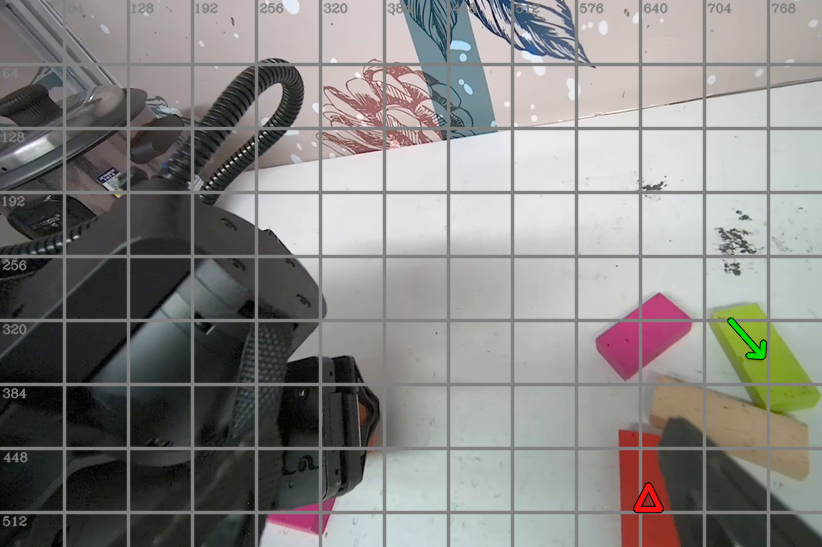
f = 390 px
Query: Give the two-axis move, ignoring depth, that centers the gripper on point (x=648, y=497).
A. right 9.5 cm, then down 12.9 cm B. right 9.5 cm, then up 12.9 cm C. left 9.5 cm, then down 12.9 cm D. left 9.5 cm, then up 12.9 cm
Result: A
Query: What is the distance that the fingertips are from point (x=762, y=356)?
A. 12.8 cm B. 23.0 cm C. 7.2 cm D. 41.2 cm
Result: B
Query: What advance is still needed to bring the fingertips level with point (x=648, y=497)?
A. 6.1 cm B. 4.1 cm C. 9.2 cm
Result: A
